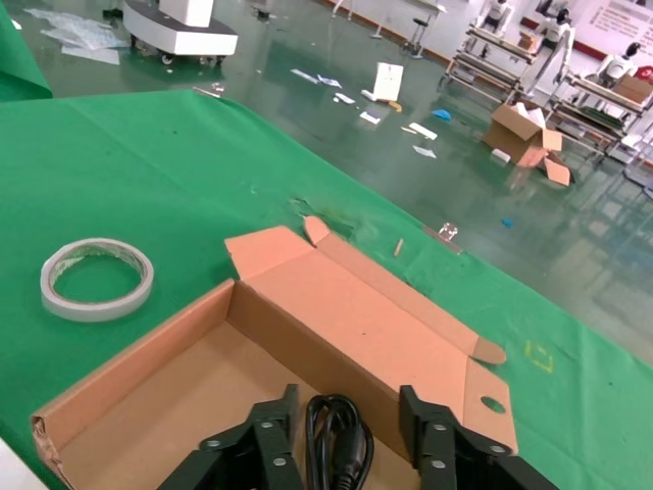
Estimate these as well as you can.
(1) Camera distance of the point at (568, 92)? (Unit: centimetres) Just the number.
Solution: 552
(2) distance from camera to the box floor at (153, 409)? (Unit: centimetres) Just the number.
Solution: 30
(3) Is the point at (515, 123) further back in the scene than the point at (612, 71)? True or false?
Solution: false
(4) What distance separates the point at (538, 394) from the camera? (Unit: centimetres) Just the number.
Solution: 47
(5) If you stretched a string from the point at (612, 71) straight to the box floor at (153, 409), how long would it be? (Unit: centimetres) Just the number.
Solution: 679
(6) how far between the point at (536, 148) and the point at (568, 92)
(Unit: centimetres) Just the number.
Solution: 251
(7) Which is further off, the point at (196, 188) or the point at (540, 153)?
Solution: point at (540, 153)
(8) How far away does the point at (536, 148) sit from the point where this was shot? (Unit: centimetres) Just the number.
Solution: 380
